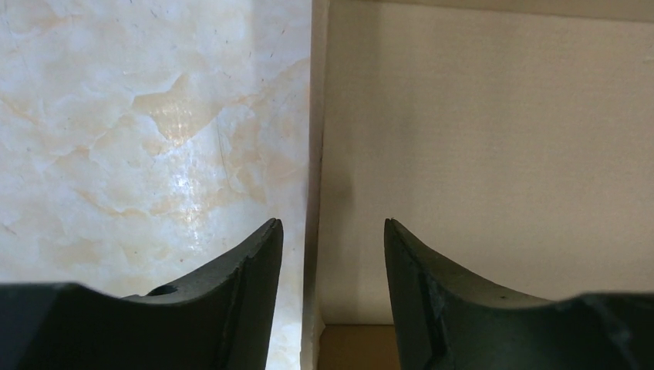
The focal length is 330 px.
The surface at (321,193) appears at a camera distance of 179 mm.
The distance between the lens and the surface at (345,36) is 159 mm.
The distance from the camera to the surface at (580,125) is 175 mm.
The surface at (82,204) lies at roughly 174 mm from the camera.
